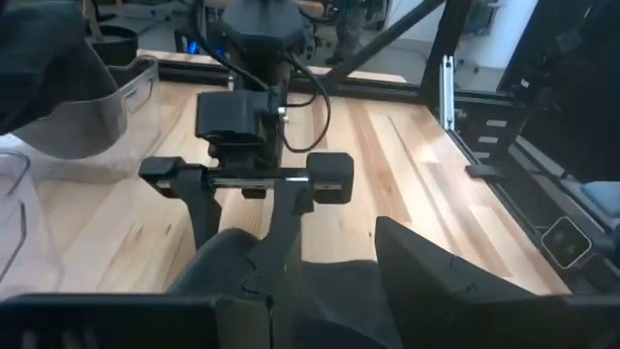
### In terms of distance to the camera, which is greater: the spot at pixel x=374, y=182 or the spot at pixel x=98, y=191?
The spot at pixel x=374, y=182

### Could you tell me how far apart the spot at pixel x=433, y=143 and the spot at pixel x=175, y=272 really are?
0.453 m

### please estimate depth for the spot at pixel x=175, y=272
0.286 m

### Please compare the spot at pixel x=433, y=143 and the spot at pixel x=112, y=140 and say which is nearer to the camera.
The spot at pixel x=112, y=140

